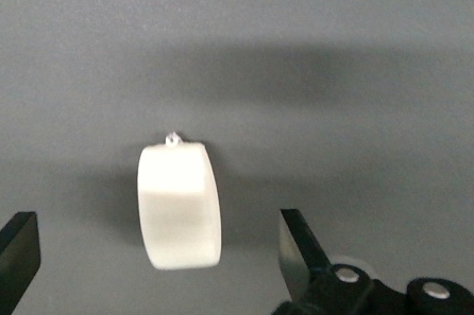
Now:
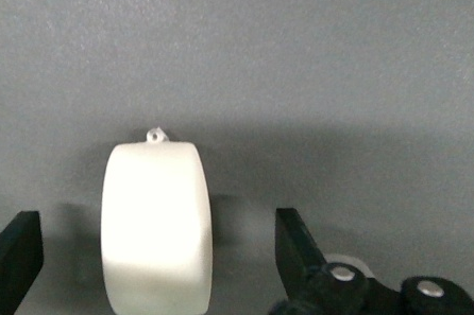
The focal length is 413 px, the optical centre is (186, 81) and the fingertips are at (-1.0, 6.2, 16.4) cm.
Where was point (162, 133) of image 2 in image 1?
[177, 136]
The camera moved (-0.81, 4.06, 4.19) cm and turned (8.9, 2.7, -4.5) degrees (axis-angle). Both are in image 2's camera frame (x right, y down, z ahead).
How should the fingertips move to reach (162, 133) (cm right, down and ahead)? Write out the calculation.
In image 1: (177, 136)
Lens distortion: small
Without the rotation = (177, 136) rotated by (-8.9, -2.7, 4.5) degrees = (150, 202)
Disparity in y = 202 − 133 = 69 px
Pixels from centre = 202 − 81 = 121 px
Depth = (focal length × move down − pixels from centre × move ahead) ÷ disparity = (413 × 4.06 − 121 × 4.19) ÷ 69 = (1676.78 − 506.99) ÷ 69 = 1169.79 ÷ 69 = 17.0 cm
Right of the camera = (x − centre x) × depth ÷ focal length = (162 − 186) × 17.0 ÷ 413 = -1.0 cm
Down from the camera = (y − centre y) × depth ÷ focal length = (133 − 81) × 17.0 ÷ 413 = 2.1 cm
Offset = (right, down, depth) − fingertips = (-1.0, 2.1, 17.0) − (-1.0, 6.2, 16.4) = (0.0, -4.1, 0.6) cm
Would the fingertips close on that exact spot? no
